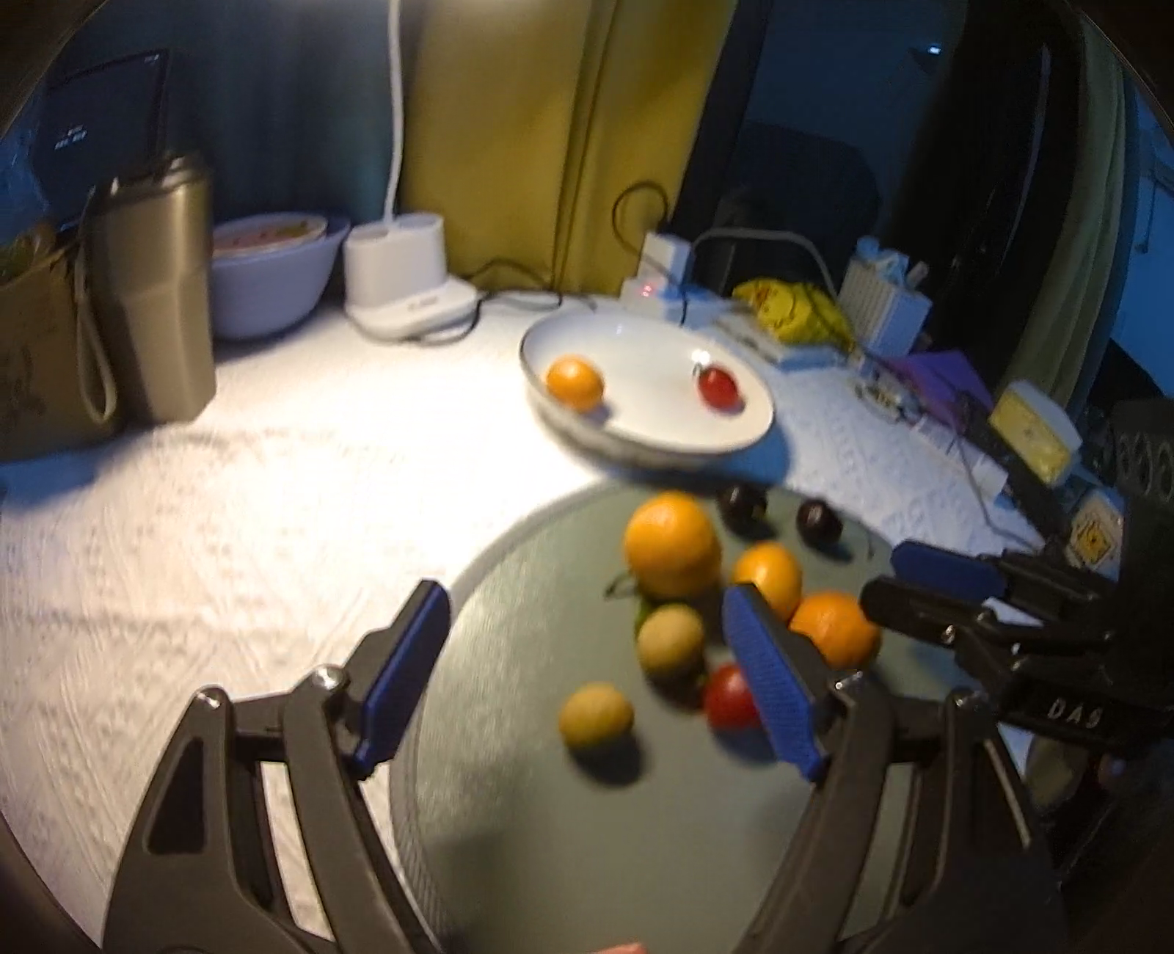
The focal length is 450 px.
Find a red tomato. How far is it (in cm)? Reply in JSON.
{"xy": [717, 386], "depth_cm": 30.4}
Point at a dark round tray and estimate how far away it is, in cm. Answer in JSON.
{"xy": [529, 821], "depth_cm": 11.4}
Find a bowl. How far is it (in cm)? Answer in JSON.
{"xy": [274, 271], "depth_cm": 23.2}
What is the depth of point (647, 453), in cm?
23.5
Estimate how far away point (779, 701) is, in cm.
7.7
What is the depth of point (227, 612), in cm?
13.7
